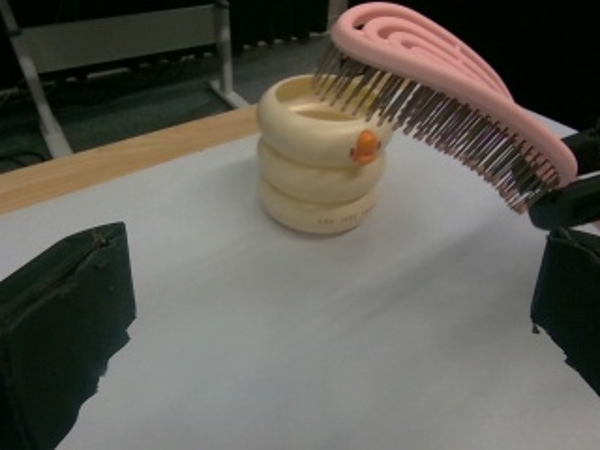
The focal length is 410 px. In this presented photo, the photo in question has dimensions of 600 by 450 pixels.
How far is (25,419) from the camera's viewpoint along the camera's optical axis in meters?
0.058

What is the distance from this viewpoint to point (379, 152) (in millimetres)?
287

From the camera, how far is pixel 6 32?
1314 mm

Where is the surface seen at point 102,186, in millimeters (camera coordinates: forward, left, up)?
(362, 178, 34)

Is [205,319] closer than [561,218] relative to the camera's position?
No

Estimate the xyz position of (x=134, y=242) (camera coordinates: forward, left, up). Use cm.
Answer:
(31.3, 12.9, -1.4)

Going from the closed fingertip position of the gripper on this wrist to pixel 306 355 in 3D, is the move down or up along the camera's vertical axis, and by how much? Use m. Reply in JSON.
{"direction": "down", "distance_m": 0.073}

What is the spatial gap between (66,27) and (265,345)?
158.3cm

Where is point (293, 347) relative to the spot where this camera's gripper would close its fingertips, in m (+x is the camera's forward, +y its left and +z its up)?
(0.140, 0.012, -0.069)

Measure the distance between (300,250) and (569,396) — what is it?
0.638ft

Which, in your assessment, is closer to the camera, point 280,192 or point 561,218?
point 561,218

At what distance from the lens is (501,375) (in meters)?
0.249

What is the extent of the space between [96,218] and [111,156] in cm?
12.8

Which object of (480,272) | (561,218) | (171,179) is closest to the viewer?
(561,218)

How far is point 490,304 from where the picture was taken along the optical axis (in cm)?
29.0

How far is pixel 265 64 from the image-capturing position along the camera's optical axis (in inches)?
86.60

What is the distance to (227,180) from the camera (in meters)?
0.380

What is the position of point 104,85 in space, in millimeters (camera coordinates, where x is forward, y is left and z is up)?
(1904, 927, 660)

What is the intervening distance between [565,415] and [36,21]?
5.875 ft

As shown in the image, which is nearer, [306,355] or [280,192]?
[306,355]

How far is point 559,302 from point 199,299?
0.756 feet

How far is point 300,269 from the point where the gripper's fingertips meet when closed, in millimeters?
192

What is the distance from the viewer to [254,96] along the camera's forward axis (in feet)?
6.252

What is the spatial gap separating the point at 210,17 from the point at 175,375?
1.723 m

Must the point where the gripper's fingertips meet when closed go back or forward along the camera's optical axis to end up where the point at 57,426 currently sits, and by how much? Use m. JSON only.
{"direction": "back", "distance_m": 0.050}

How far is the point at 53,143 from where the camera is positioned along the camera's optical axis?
1459mm

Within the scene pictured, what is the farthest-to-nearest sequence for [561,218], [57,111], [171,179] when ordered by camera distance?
[57,111]
[171,179]
[561,218]
